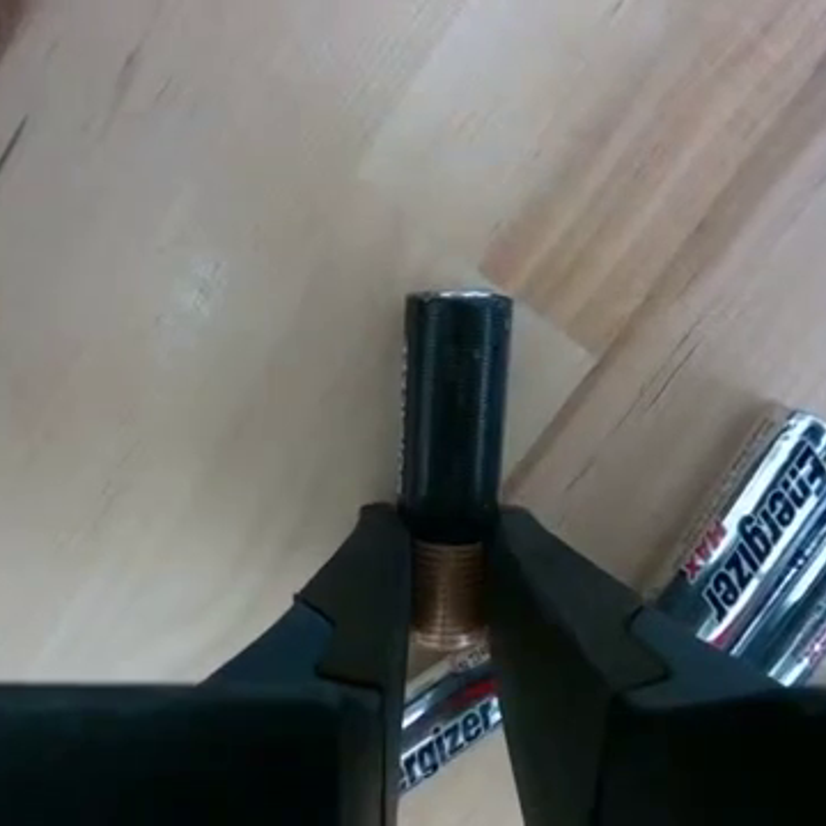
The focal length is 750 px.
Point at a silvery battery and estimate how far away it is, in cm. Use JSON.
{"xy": [799, 450], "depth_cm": 10.3}
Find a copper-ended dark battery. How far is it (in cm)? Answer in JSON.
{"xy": [457, 322], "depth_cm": 9.4}
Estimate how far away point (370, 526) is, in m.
0.098
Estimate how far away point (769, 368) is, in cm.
11.0
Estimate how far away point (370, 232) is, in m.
0.101
